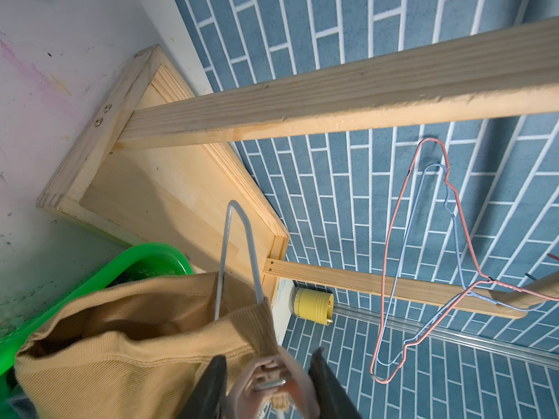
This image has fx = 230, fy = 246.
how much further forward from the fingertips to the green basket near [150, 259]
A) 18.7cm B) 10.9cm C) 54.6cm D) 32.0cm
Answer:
A) 18.7cm
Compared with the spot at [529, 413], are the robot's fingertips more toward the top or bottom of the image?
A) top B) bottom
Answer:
A) top
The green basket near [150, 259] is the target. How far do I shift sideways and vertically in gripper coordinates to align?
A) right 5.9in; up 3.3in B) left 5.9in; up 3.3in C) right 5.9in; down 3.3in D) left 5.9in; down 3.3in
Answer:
D) left 5.9in; down 3.3in
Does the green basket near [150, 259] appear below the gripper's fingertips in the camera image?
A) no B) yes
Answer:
A) no
